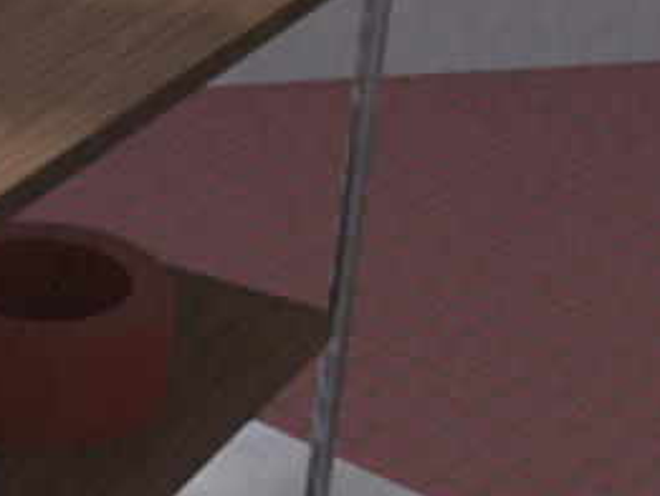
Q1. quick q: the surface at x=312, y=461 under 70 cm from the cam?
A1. no

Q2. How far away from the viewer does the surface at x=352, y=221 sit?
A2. 105.7 cm

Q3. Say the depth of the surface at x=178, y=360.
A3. 102.5 cm

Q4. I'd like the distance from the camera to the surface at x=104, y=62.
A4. 84.6 cm

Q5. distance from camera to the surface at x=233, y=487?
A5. 130.0 cm

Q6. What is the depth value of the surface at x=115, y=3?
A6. 90.2 cm

